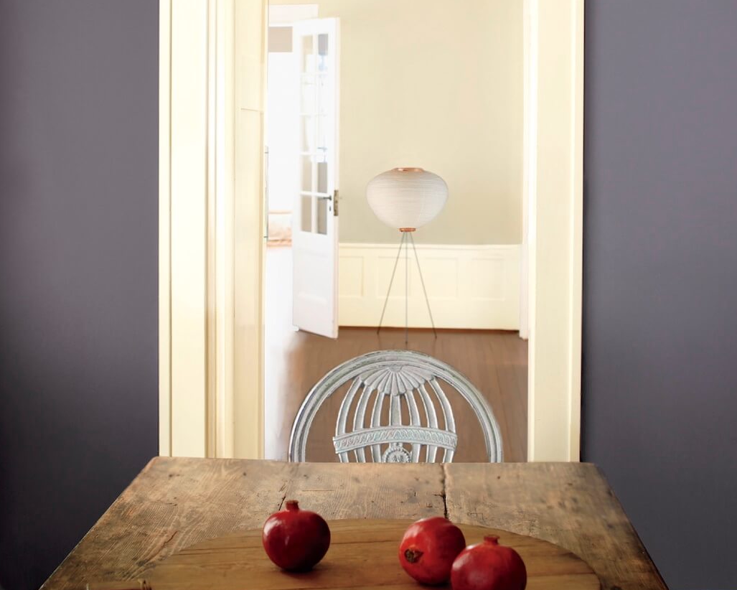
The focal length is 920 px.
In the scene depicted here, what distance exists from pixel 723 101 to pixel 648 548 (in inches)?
53.3

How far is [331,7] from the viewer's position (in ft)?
23.9

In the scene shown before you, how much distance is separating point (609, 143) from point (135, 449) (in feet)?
5.68

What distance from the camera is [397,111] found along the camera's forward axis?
7.37 meters

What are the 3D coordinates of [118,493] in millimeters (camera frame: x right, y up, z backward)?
(-790, -626, -2927)

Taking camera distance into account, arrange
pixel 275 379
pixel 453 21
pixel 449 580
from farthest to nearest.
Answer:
pixel 453 21
pixel 275 379
pixel 449 580

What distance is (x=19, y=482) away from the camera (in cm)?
295

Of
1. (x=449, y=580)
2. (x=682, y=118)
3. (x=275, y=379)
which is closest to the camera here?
(x=449, y=580)

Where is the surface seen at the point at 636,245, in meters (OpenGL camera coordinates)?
(0.80, 0.15, -2.74)

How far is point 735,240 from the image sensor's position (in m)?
2.72

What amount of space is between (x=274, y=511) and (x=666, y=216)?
1.60 metres

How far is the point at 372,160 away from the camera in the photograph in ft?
24.4

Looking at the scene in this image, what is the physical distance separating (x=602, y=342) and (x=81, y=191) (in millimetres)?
1657

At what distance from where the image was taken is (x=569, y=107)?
8.86 feet

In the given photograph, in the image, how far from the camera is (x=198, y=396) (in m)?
2.87

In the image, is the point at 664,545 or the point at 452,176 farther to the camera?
the point at 452,176

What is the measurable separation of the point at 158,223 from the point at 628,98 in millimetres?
1452

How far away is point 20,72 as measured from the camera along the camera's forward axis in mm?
2830

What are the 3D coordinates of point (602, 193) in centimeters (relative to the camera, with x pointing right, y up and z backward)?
(69, 30, -273)

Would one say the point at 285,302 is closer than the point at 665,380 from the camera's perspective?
No

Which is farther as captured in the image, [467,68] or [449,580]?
[467,68]

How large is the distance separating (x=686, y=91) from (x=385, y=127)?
483 centimetres

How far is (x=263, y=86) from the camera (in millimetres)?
3200
